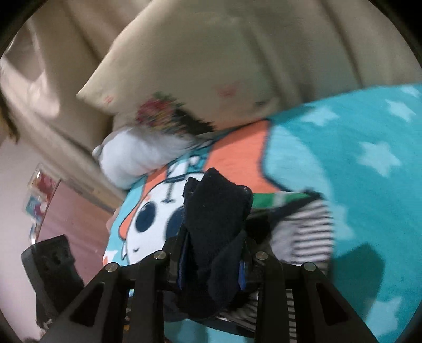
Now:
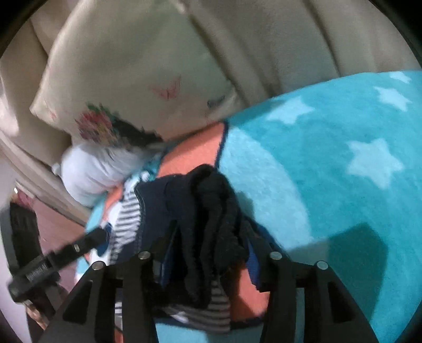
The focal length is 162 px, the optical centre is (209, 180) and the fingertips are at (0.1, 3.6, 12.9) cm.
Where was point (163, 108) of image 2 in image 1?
[221, 103]
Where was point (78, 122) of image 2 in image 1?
[140, 107]
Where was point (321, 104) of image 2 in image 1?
[342, 113]
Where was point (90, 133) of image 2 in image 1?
[147, 118]
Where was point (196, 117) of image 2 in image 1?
[246, 113]
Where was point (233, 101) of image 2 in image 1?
[276, 104]
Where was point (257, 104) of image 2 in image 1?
[294, 108]
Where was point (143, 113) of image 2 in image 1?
[206, 105]
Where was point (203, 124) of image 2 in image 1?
[250, 120]
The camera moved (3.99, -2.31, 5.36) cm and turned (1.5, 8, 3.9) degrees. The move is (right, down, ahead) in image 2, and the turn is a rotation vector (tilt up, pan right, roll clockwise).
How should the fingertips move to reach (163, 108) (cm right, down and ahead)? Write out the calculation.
In image 1: (221, 103)
Lens distortion: too large to triangulate
Estimated depth ≈ 19.3 cm
Right of the camera ≈ -6.1 cm
Down from the camera ≈ -9.6 cm
Offset = (right, down, depth) − fingertips = (-6.1, -9.6, 19.3) − (0.1, 3.6, 12.9) = (-6.2, -13.2, 6.4) cm
Is that point where the fingertips would close? no
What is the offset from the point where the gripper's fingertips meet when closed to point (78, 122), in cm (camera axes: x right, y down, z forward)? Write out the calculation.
In image 1: (140, 107)
Lens distortion: too large to triangulate
Estimated depth ≈ 18.4 cm
Right of the camera ≈ -20.8 cm
Down from the camera ≈ -9.3 cm
Offset = (right, down, depth) − fingertips = (-20.8, -9.3, 18.4) − (0.1, 3.6, 12.9) = (-20.9, -12.9, 5.5) cm
Is that point where the fingertips would close? no
